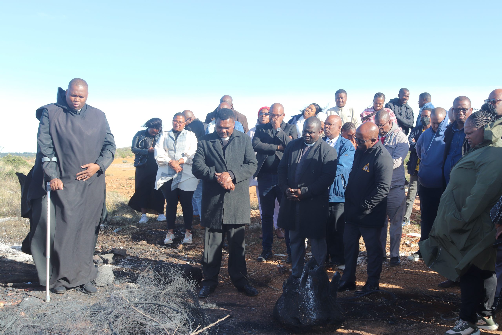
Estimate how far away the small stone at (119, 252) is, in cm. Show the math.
Edge pixels: (111, 250), (126, 253)
True span ≈ 26.7 cm
Span in pixels = sqrt((126 - 111)^2 + (253 - 250)^2) = 15 px
Focal length ≈ 370 px
Depth = focal length * true span / span in pixels = 370 * 26.7 / 15 = 658.6 cm
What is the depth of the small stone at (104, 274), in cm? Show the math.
Edge pixels: (104, 265), (104, 286)
True span ≈ 29.1 cm
Span in pixels = 286 - 265 = 21 px
Depth = focal length * true span / span in pixels = 370 * 29.1 / 21 = 512.7 cm
